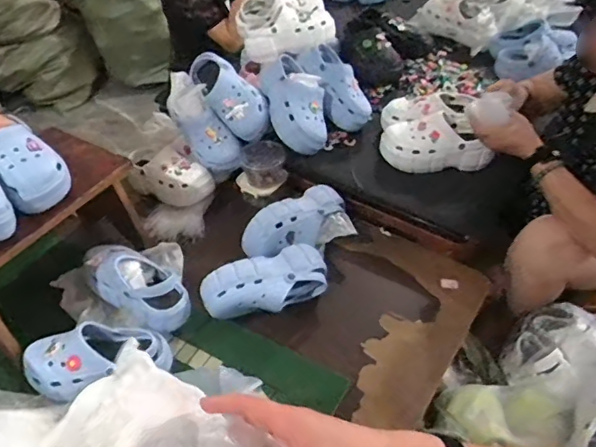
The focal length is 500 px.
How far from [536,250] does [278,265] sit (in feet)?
2.002

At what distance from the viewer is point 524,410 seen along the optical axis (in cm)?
97.6

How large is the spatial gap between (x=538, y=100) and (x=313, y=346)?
2.881 feet

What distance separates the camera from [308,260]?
3.527ft

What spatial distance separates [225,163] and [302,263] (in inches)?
15.42

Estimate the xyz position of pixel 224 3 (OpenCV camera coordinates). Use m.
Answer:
(-0.270, -0.807, 1.833)

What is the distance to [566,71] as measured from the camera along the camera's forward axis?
124.1 centimetres

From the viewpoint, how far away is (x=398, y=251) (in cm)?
120.6

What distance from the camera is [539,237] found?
45.18 inches

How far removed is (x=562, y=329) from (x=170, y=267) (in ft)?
2.891

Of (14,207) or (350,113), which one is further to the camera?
(350,113)

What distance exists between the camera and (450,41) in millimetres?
1797

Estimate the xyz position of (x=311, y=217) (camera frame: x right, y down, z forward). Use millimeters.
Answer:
(30, -14, 1145)

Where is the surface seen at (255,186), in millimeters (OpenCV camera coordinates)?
(-112, -95, 1298)

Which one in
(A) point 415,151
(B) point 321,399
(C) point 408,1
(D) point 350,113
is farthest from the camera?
(C) point 408,1

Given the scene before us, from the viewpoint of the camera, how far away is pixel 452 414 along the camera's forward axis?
0.974m

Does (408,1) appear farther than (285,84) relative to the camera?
Yes

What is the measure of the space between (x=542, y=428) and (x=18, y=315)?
3.917ft

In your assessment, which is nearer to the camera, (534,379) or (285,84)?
(534,379)

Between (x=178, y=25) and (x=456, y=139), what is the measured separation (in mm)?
1161

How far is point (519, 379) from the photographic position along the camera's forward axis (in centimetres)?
105.5

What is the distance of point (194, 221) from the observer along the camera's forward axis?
4.190ft

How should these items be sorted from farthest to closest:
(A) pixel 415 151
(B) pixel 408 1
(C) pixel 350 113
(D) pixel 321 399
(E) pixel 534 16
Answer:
(B) pixel 408 1 → (E) pixel 534 16 → (C) pixel 350 113 → (A) pixel 415 151 → (D) pixel 321 399
